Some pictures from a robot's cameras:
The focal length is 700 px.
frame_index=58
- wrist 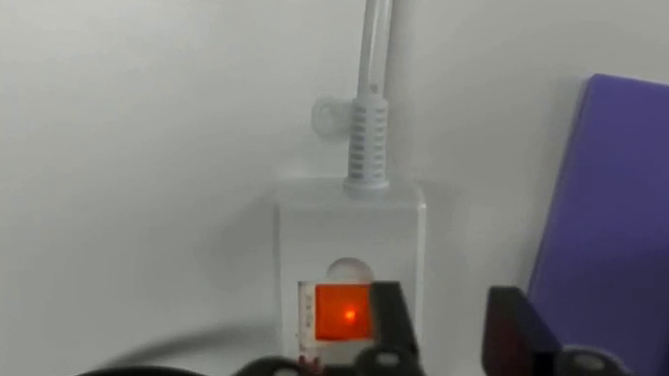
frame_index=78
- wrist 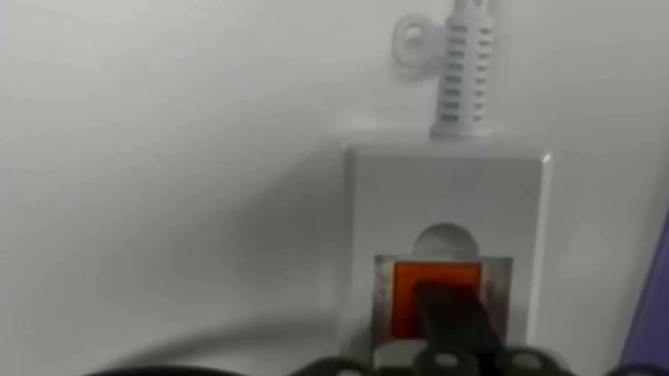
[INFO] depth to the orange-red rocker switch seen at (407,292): 168 mm.
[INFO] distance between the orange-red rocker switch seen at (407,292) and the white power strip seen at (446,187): 27 mm.
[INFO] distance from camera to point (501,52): 200 mm.
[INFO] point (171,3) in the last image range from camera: 196 mm.
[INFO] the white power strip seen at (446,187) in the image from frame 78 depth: 163 mm.
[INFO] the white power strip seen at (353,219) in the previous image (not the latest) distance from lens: 221 mm.
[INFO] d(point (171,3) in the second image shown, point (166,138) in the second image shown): 37 mm.
